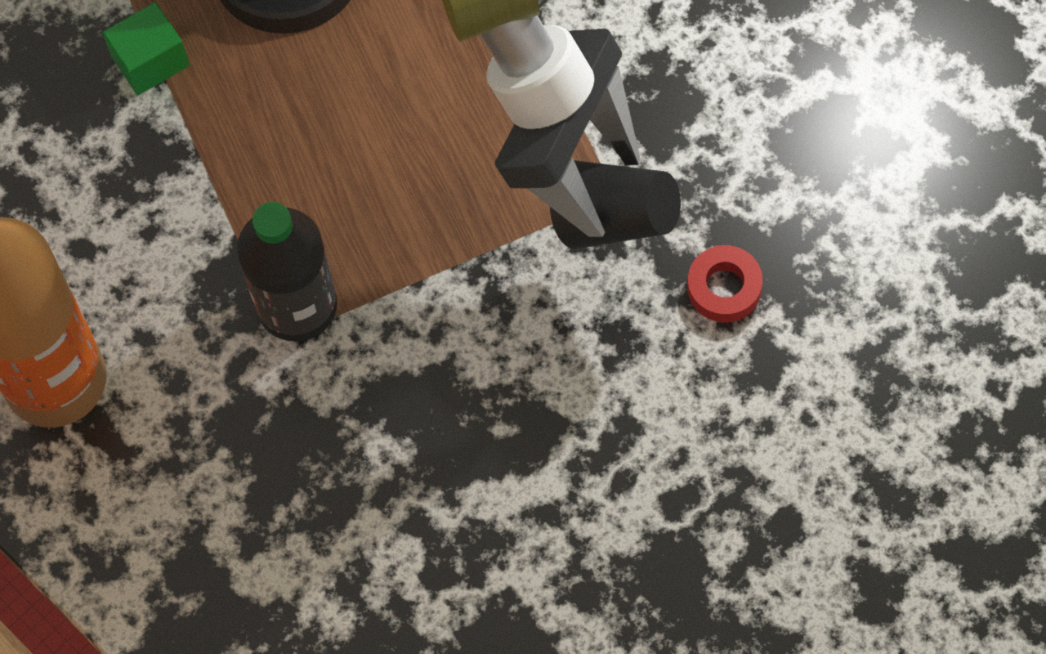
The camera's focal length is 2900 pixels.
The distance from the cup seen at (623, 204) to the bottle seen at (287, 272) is 0.3 m.
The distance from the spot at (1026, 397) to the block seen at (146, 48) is 0.8 m.
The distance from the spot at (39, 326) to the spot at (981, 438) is 0.8 m.
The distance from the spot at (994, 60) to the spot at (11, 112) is 0.9 m.
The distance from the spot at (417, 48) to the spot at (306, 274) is 0.3 m.
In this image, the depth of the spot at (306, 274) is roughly 2.3 m.
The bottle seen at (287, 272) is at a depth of 2.3 m.
